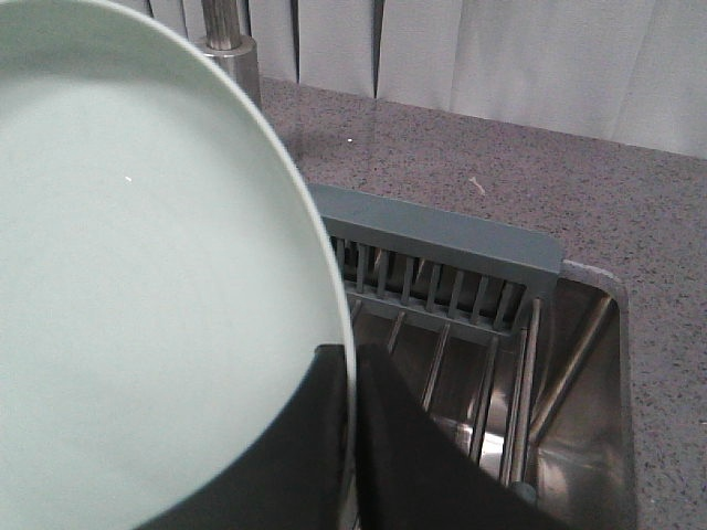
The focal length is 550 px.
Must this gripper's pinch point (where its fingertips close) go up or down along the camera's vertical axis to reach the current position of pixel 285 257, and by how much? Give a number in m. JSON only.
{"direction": "up", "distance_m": 0.027}

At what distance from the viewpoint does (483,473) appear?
71 mm

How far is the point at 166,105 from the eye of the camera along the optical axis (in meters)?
0.14

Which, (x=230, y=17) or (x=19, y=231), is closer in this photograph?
(x=19, y=231)

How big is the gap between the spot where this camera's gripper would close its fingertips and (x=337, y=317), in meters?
0.01

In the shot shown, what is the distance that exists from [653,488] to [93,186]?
0.28 meters

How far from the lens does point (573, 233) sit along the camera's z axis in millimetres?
388

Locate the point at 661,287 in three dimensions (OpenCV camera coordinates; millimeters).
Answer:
(202, 26, 359)

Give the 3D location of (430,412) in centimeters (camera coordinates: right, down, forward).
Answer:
(5.2, 10.9, 36.0)

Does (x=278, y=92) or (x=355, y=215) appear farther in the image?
(x=278, y=92)

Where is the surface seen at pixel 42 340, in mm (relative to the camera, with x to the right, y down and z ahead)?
(-87, 26, 154)

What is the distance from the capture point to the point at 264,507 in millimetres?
61

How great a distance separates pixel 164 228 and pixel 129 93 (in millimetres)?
37

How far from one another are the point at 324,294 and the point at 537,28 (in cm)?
39.4

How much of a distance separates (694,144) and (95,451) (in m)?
0.49

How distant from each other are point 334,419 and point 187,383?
73 millimetres

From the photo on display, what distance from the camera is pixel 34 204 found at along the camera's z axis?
0.15 metres

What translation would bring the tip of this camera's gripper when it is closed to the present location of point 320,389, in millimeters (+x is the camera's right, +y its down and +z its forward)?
(-5, -6, -26)

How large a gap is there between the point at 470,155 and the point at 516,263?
13.4cm

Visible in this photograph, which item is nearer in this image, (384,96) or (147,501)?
(147,501)

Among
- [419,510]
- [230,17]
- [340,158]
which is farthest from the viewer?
[340,158]

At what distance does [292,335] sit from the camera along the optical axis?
135mm

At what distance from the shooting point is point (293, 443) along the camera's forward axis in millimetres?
78

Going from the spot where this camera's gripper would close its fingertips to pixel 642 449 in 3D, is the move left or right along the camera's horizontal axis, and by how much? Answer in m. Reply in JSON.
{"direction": "right", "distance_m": 0.146}

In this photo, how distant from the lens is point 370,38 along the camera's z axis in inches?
19.36

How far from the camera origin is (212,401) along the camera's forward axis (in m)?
0.14

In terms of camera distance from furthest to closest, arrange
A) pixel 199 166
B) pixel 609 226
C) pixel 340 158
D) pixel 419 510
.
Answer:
pixel 340 158 → pixel 609 226 → pixel 199 166 → pixel 419 510
